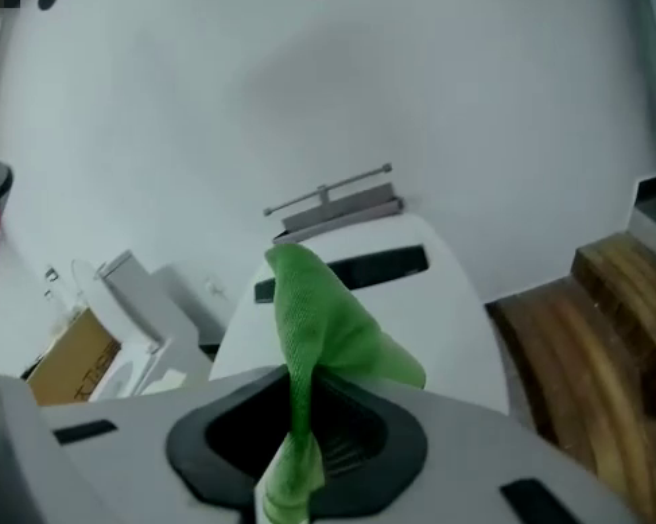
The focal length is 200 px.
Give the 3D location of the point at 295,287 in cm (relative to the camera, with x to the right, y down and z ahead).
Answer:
(-1.7, 1.3, 10.4)

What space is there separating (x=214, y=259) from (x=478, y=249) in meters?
0.81

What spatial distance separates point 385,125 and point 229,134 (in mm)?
357

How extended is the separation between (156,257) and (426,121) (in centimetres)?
96.8

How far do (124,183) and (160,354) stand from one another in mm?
616

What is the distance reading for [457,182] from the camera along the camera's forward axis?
1.392 feet

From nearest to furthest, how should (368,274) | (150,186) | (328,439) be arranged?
(328,439)
(368,274)
(150,186)

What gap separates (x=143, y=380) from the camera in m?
0.43

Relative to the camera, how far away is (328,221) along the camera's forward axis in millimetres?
418

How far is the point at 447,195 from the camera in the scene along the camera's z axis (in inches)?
17.57

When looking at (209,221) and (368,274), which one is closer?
(368,274)

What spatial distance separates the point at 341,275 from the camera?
31.5 centimetres

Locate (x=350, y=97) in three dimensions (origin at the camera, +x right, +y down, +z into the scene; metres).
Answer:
(0.054, -0.337, 0.357)

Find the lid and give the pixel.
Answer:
(427,309)

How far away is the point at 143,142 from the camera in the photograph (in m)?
0.41

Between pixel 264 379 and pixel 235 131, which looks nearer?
pixel 264 379

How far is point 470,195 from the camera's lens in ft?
1.43

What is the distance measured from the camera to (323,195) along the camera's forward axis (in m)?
0.41

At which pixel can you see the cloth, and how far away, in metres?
(315,314), 0.102 metres
